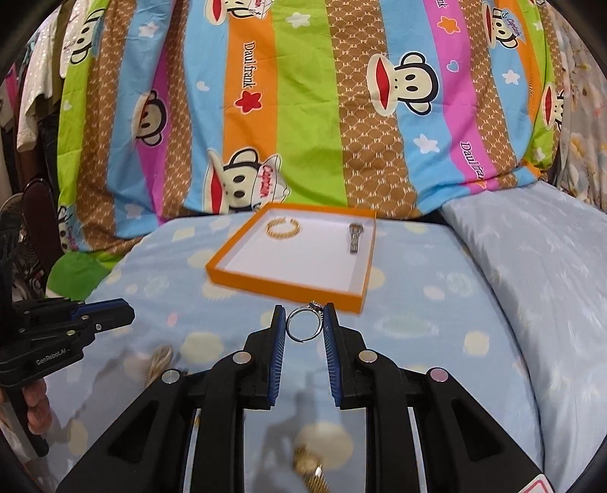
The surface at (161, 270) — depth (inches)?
About 13.5 in from the camera.
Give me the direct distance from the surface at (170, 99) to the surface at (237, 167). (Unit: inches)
Just about 14.7 in.
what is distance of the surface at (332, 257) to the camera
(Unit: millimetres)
345 mm or so.
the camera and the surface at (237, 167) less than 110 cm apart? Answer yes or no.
yes
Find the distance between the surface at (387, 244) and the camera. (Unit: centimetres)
Depth: 35.9 cm.
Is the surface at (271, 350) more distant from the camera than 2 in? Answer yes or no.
yes
